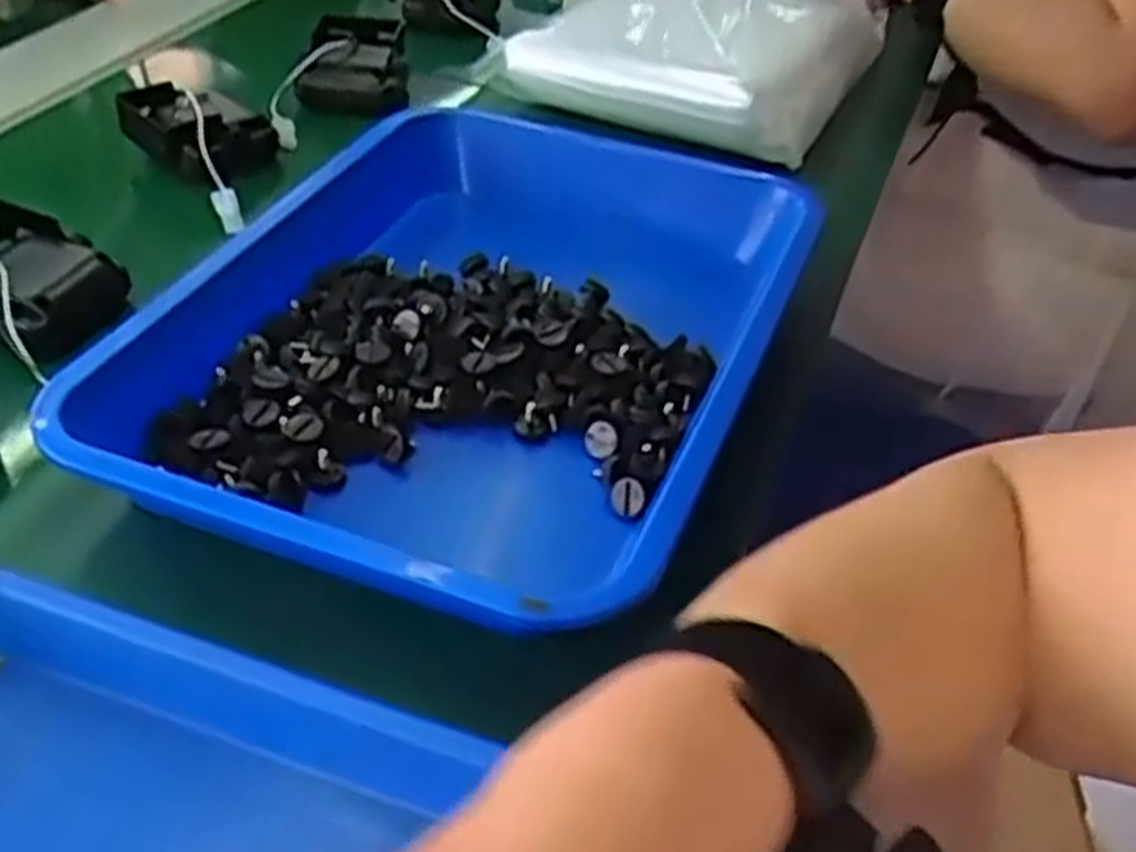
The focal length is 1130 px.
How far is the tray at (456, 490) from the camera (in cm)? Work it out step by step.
Endpoints: (60, 369), (664, 573)
Actual size ≈ 31.7 cm
Size in the image = √((664 - 60)² + (573 - 369)²) = 638 px
Distance = focal length · actual size / size in the image = 1130 · 31.7 / 638 = 56.1 cm
